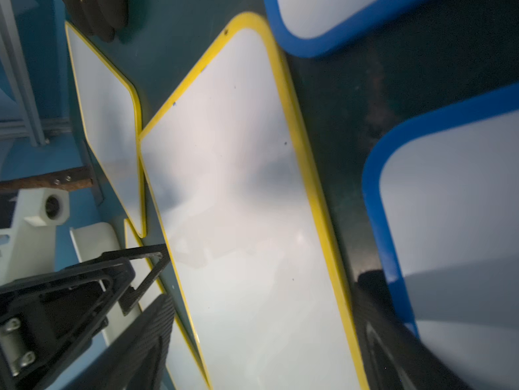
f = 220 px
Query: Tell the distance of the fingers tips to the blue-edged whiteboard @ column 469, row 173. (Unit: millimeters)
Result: about 86mm
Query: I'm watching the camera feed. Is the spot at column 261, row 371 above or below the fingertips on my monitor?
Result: below
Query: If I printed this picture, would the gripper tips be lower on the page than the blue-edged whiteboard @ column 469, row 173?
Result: yes
